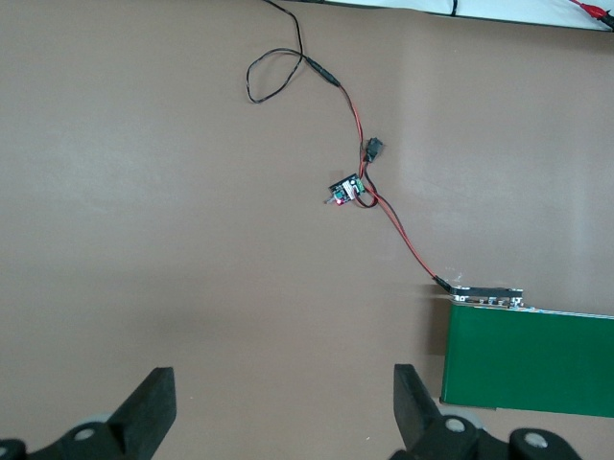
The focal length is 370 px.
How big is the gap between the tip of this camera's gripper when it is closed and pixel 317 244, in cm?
45.2

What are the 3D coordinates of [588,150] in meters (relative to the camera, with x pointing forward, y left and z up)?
(0.608, -0.460, 0.138)

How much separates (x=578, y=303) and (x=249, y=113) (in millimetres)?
631

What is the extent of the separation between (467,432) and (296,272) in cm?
51.8

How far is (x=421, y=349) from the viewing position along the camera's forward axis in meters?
0.619

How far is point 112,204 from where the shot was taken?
2.009 feet

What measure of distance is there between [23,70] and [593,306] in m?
1.020

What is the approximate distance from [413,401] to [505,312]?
499mm

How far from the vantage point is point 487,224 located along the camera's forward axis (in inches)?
24.11

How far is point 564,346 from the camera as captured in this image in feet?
1.795

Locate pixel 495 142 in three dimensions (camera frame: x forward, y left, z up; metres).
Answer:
(0.608, -0.305, 0.152)

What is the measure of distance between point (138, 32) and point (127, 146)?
18.7 cm

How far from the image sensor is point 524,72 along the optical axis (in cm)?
60.4

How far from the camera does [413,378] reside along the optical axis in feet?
0.448

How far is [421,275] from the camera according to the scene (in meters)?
0.615

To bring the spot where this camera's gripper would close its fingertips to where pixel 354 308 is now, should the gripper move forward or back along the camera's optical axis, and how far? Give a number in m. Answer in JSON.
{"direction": "forward", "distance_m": 0.453}

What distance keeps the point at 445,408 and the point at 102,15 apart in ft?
2.832

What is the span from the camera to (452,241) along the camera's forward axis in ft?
2.012

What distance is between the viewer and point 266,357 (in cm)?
62.0

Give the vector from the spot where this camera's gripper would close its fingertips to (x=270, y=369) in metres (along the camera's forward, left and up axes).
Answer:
(0.456, 0.057, -0.164)

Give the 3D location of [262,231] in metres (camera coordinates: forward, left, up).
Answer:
(0.613, 0.079, 0.005)

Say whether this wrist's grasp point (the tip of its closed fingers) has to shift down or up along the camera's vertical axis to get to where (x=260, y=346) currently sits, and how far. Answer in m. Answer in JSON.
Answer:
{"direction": "down", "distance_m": 0.125}
